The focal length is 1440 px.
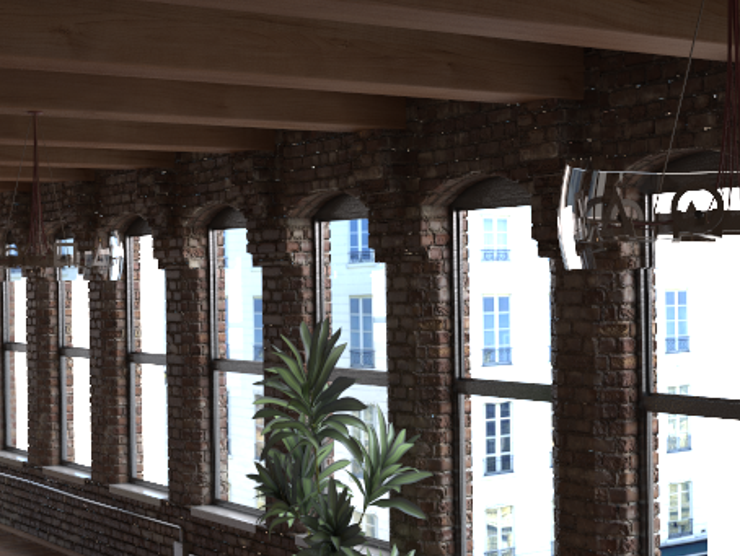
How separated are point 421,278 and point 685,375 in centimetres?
190

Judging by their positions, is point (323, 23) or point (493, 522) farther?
point (493, 522)

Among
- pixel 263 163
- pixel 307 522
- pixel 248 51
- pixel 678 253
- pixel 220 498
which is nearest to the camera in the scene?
pixel 678 253

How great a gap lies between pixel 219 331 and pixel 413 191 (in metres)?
2.90

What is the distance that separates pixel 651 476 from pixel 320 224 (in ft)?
10.6

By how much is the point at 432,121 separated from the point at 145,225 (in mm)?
4142

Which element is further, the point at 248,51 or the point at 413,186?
the point at 413,186

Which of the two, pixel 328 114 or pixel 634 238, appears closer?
pixel 634 238

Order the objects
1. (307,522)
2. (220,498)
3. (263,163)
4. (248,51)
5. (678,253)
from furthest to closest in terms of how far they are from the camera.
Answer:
1. (220,498)
2. (263,163)
3. (307,522)
4. (248,51)
5. (678,253)

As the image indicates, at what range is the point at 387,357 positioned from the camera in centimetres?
832

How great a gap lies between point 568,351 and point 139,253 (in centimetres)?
539

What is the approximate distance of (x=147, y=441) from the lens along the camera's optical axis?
37.4ft

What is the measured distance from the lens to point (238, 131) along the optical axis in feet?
29.7

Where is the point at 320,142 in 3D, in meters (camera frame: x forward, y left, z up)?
(8.75, 0.30, 0.82)

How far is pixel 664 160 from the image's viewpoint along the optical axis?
294 centimetres

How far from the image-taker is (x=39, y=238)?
6580mm

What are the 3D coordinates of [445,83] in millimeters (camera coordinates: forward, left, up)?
(6313, -333, 849)

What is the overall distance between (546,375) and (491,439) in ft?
1.86

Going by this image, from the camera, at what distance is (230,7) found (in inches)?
172

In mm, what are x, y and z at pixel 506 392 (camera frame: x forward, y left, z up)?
(7595, -718, -601)

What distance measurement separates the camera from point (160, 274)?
11.2 meters

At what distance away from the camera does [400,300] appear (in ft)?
26.6

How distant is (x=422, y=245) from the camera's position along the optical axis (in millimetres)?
7891
